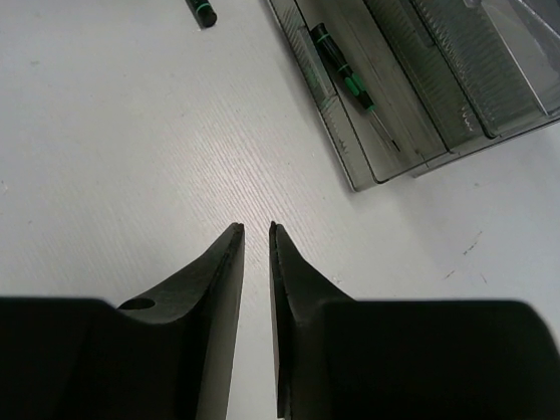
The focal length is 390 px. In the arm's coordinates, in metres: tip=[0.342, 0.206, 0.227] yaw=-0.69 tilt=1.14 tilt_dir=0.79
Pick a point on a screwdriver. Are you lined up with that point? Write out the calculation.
Screwdriver: at (327, 47)
Spot straight below the gripper: (220, 263)
Error right in the picture ≈ 0.093 m
Error up in the picture ≈ 0.209 m
Picture right, in the arm's axes = (cos(yaw), sin(yaw)) = (cos(-0.69), sin(-0.69)) = (0.771, -0.637)
Picture up, in the arm's axes = (-sin(yaw), cos(yaw)) = (0.637, 0.771)
Move = error right · picture right + error up · picture up = 0.093 · (0.771, -0.637) + 0.209 · (0.637, 0.771) = (0.205, 0.102) m
Goal = tip + move = (0.342, 0.206) + (0.205, 0.102) = (0.547, 0.308) m
Distance to move = √(0.205² + 0.102²) = 0.229 m
Lined up (within 0.02 m)? 0.229 ≥ 0.02, so no
